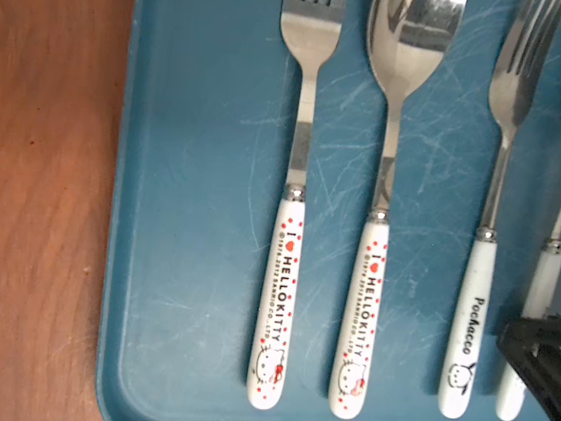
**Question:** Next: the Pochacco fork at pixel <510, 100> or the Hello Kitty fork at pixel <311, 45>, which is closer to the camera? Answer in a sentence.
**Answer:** Of the two, the Pochacco fork at pixel <510, 100> and the Hello Kitty fork at pixel <311, 45>, the one nearest the camera is the Hello Kitty fork.

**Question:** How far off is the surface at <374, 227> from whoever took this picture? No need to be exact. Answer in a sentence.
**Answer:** The surface at <374, 227> appears at a camera distance of 200 mm.

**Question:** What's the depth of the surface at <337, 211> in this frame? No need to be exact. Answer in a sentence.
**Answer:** Looking through the camera, the surface at <337, 211> is about 202 mm away.

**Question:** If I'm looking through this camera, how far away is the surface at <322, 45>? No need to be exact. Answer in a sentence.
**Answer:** From where the picture was taken, the surface at <322, 45> is about 183 mm away.

